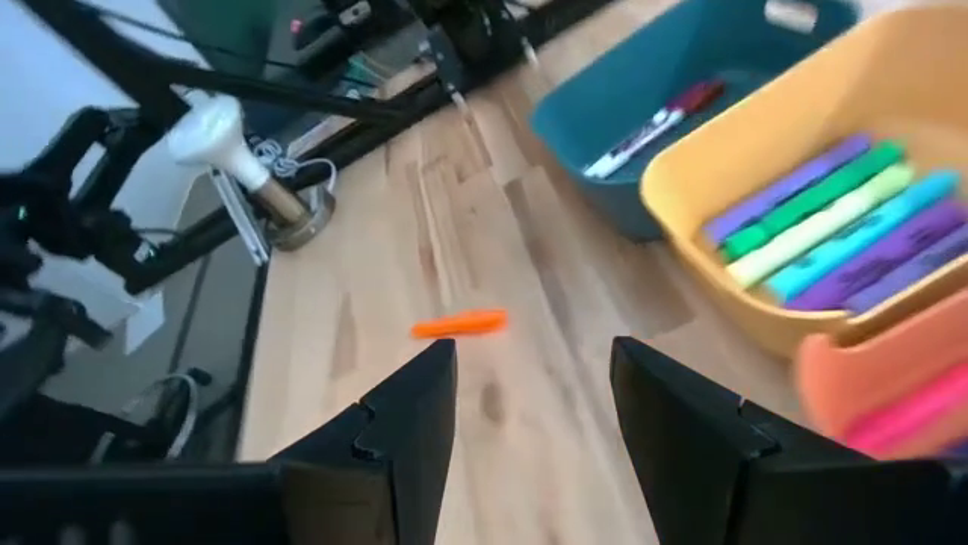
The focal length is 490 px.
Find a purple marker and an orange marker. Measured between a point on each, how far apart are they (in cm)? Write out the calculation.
Purple marker: at (844, 152), depth ≈ 31.4 cm
Orange marker: at (472, 323), depth ≈ 40.0 cm
Difference across the image ≈ 27.0 cm
Depth difference = 40.0 − 31.4 = 8.6 cm
Straight-line distance = √(difference across the image² + depth difference²) = √(27.0² + 8.6²) = 28.3 cm
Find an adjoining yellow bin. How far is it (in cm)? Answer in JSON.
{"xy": [879, 85], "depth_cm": 30.4}
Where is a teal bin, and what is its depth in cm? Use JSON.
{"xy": [728, 40], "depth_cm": 40.9}
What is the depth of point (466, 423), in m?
0.351
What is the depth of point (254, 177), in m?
0.579
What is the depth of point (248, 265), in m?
0.647
